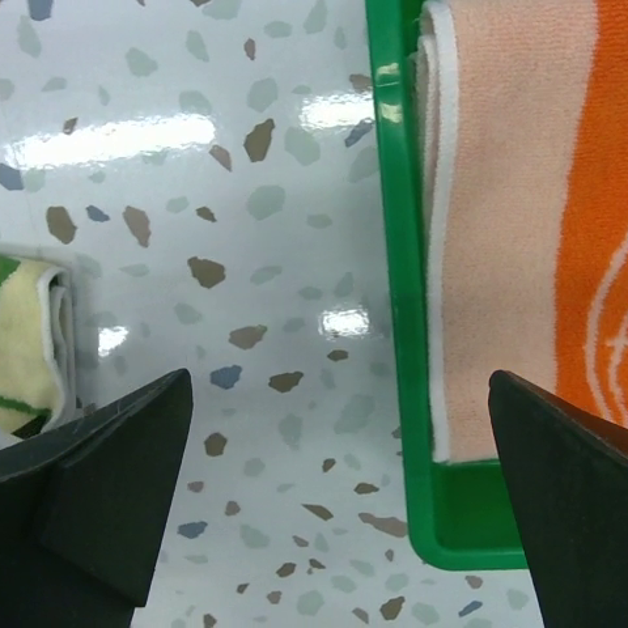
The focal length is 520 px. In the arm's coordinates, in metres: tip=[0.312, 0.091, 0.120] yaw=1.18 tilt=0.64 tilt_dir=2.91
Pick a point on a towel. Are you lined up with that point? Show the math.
Towel: at (588, 123)
Where the gripper would land if lowered vertically: (368, 305)
Offset right in the image: about 0.076 m
Offset up in the image: about 0.077 m
Image right, in the arm's axes = (cos(yaw), sin(yaw)) = (cos(1.18), sin(1.18)) = (0.381, 0.925)
Image up, in the arm's axes = (-sin(yaw), cos(yaw)) = (-0.925, 0.381)
Move = offset right * image right + offset up * image up = 0.076 * (0.381, 0.925) + 0.077 * (-0.925, 0.381) = (-0.042, 0.100) m
Target = tip + move = (0.312, 0.091) + (-0.042, 0.100) = (0.270, 0.191) m
Distance to move = sqrt((-0.042)^2 + 0.100^2) = 0.108 m
Lined up (within 0.02 m)? 0.108 >= 0.02, so no
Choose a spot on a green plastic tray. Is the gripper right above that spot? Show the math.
Green plastic tray: at (462, 529)
Where the gripper would land if lowered vertically: (368, 305)
Offset right in the image: about 0.046 m
Offset up in the image: about -0.090 m
Image right, in the arm's axes = (cos(yaw), sin(yaw)) = (cos(1.18), sin(1.18)) = (0.381, 0.925)
Image up, in the arm's axes = (-sin(yaw), cos(yaw)) = (-0.925, 0.381)
Move = offset right * image right + offset up * image up = 0.046 * (0.381, 0.925) + (-0.090) * (-0.925, 0.381) = (0.101, 0.008) m
Target = tip + move = (0.312, 0.091) + (0.101, 0.008) = (0.413, 0.099) m
Distance to move = sqrt(0.101^2 + 0.008^2) = 0.101 m
Lined up (within 0.02 m)? 0.101 >= 0.02, so no
